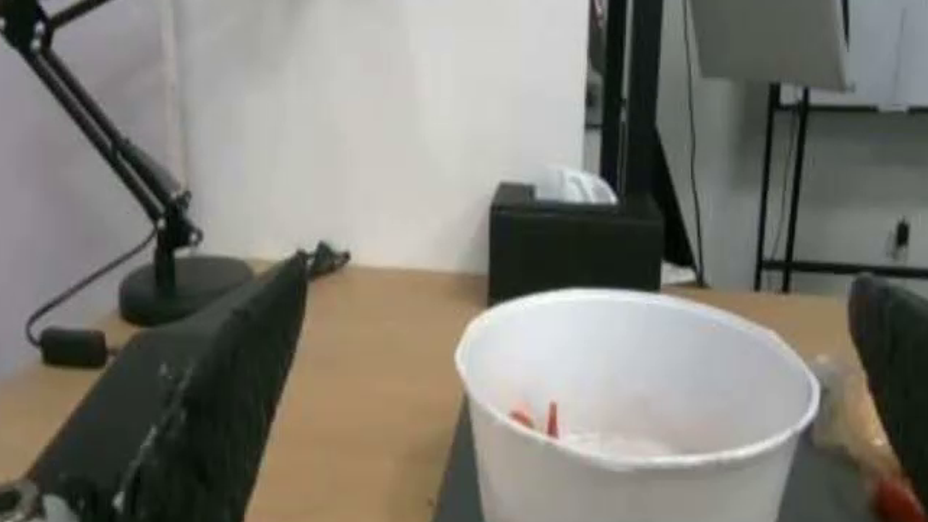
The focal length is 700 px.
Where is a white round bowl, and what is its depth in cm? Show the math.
Location: (639, 516)
Edge pixels: (469, 398), (780, 508)
Apparent size = √((780 − 469)² + (508 − 398)²) = 330 px
True size ≈ 19.0 cm
Depth = focal length × true size / apparent size = 700 × 19.0 / 330 = 40.3 cm
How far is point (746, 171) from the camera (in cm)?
286.3
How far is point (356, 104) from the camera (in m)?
0.915
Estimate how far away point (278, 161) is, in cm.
93.5
